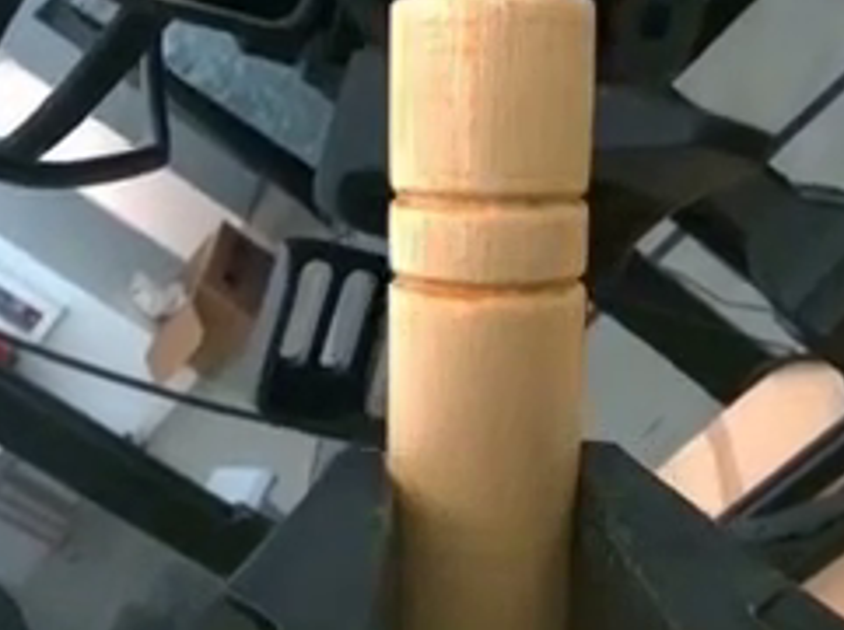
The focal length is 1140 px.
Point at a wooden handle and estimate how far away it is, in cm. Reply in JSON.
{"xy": [492, 50], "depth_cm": 8.9}
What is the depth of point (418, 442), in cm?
9.6
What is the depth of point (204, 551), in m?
0.699
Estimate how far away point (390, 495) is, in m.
0.093
